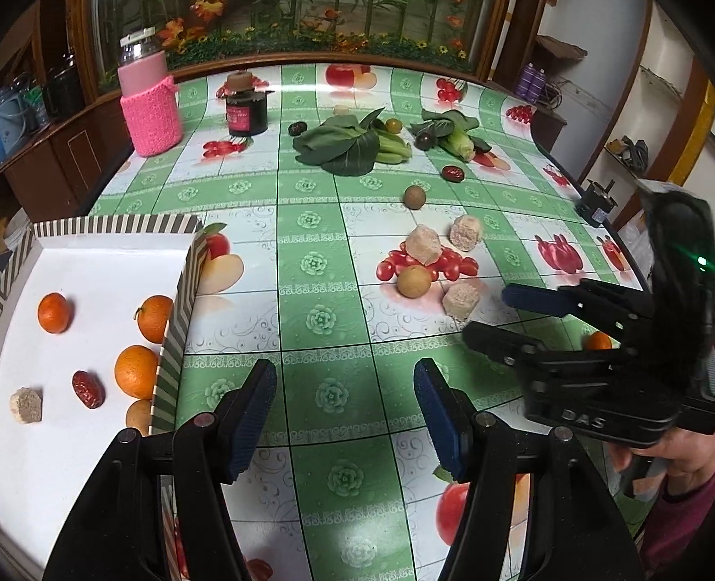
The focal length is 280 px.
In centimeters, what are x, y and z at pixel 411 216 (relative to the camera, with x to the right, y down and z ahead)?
(5.2, -7.1, 26.3)

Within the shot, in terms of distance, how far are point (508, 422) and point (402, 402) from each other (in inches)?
3.23

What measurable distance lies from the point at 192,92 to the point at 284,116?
197 millimetres

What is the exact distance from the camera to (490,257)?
0.249 metres

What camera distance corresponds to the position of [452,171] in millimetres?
303

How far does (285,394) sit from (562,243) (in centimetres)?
36.2

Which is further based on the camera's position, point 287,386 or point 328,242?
point 328,242

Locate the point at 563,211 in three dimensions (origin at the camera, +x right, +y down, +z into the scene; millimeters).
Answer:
(325, -122, 346)

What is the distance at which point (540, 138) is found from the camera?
1205 mm

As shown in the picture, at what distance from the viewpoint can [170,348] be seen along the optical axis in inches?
5.27

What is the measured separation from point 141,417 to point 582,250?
19.13 inches

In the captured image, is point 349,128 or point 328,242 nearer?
point 328,242

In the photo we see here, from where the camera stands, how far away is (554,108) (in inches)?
42.31

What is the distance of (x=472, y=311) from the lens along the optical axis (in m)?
0.212

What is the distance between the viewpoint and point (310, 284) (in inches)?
8.02

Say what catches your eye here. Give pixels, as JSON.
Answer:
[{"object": "red date", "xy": [88, 388]}]

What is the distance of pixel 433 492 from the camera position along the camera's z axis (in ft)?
0.433

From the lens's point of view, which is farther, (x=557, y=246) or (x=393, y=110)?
(x=393, y=110)
